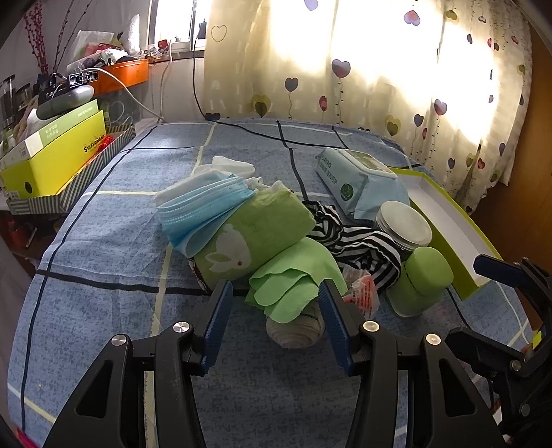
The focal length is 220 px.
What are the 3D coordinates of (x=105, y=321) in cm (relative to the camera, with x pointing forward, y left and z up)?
(13.7, 15.3, -8.6)

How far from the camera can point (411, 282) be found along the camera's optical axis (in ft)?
0.547

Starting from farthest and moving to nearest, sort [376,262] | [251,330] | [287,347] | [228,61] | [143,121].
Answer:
1. [143,121]
2. [228,61]
3. [376,262]
4. [251,330]
5. [287,347]

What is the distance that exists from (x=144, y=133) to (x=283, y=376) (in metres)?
0.576

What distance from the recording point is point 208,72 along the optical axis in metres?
0.469

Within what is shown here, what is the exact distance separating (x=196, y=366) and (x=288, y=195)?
0.490ft

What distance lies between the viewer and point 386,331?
0.072 meters

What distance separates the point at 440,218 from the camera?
0.343 meters

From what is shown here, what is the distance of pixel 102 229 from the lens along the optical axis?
20.9 centimetres

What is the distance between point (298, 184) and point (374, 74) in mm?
522

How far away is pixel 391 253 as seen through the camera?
0.583ft

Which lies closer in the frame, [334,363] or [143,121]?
[334,363]

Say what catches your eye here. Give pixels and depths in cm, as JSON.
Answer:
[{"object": "green cloth", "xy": [293, 287], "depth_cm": 14.2}, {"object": "grey rolled sock", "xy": [293, 328], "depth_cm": 13.3}]

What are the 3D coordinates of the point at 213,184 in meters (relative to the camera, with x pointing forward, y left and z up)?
(0.179, 0.053, 0.033)

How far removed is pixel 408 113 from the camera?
1.898 ft

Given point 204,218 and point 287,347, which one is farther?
point 204,218

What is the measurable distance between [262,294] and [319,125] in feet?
1.869

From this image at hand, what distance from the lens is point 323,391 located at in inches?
5.02
